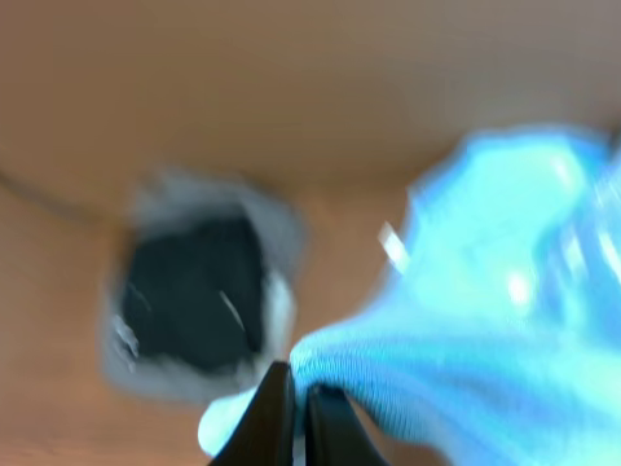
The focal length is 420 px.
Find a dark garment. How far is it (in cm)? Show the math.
Location: (193, 290)
Opposite edges: (124, 294), (261, 294)
Size in the image = 261 - 124 = 137 px
Real size: about 18.1 cm
Depth = focal length * real size / size in the image = 420 * 18.1 / 137 = 55.5 cm
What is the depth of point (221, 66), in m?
0.427
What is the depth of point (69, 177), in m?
0.643
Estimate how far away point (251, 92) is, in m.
0.458
